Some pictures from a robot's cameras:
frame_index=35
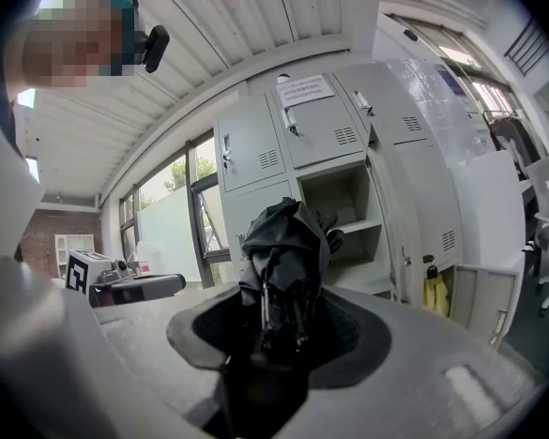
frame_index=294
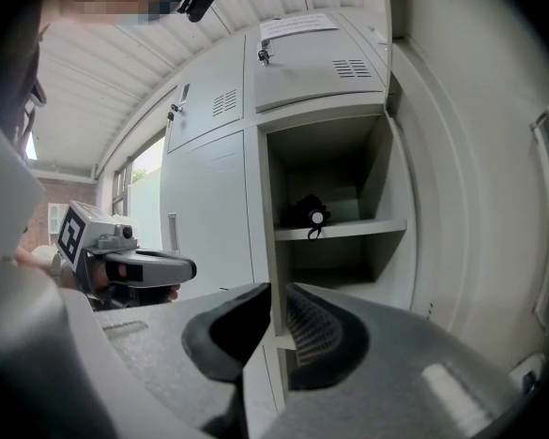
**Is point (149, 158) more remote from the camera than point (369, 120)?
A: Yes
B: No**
A

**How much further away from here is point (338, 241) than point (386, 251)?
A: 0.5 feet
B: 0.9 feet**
B

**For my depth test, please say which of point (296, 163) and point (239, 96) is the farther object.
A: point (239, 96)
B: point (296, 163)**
B

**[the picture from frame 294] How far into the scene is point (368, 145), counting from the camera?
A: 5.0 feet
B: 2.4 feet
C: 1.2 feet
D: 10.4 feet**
C

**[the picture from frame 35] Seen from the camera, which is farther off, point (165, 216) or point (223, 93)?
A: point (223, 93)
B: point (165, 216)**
B

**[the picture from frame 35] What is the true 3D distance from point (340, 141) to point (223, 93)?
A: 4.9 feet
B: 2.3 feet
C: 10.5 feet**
A

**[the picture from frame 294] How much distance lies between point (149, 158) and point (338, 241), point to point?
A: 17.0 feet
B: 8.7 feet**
B

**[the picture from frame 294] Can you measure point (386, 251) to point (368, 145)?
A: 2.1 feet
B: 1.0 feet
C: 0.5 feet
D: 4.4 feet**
B

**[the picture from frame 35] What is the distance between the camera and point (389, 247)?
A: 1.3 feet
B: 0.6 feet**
A

